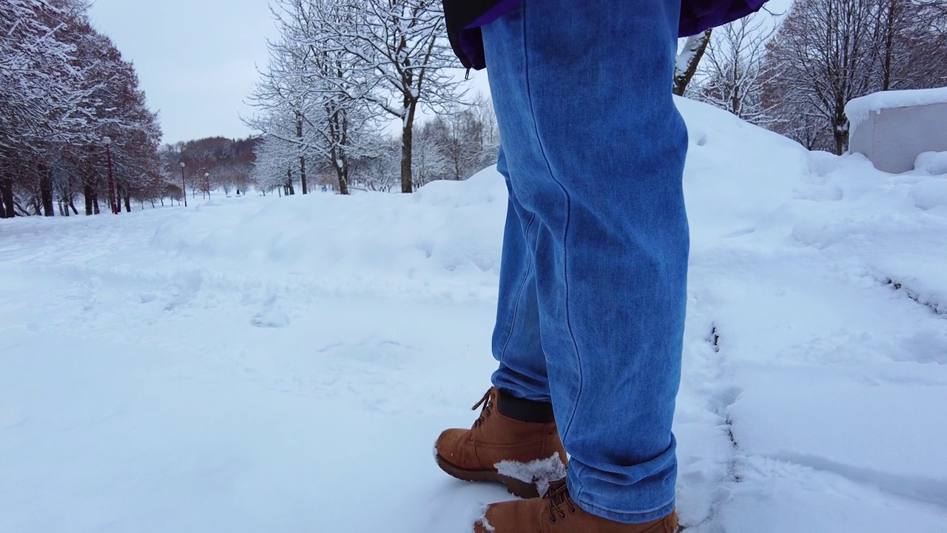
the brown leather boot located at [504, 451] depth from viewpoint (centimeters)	110.3
